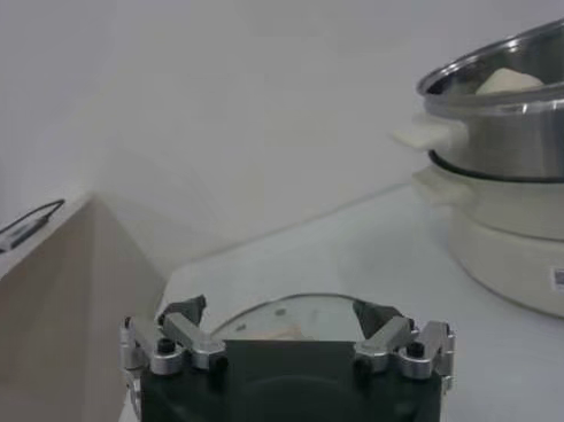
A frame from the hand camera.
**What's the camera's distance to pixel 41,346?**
800 mm

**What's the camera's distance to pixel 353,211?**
692 mm

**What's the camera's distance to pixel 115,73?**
611 mm

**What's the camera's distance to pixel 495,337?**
367 mm

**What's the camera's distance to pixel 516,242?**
349 mm

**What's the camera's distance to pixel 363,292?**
490 mm

